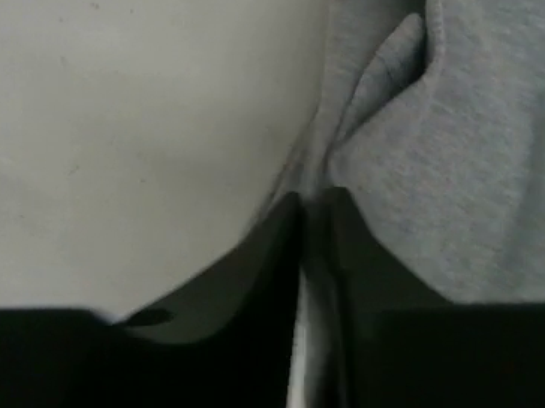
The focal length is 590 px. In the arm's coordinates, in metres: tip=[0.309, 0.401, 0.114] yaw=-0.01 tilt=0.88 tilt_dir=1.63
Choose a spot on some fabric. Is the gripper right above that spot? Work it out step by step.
Fabric: at (535, 141)
Spot straight below the gripper: (344, 176)
Error right in the image ≈ 0.072 m
Error up in the image ≈ 0.014 m
Image right, in the arm's axes = (cos(yaw), sin(yaw)) = (cos(-0.01), sin(-0.01)) = (1.000, -0.010)
Image up, in the arm's axes = (-sin(yaw), cos(yaw)) = (0.010, 1.000)
Move = error right × image right + error up × image up = 0.072 × (1.000, -0.010) + 0.014 × (0.010, 1.000) = (0.072, 0.013) m
Goal = tip + move = (0.309, 0.401) + (0.072, 0.013) = (0.381, 0.414) m
Length of the move = √(0.072² + 0.013²) = 0.073 m
Lined up (within 0.02 m)? 0.073 ≥ 0.02, so no
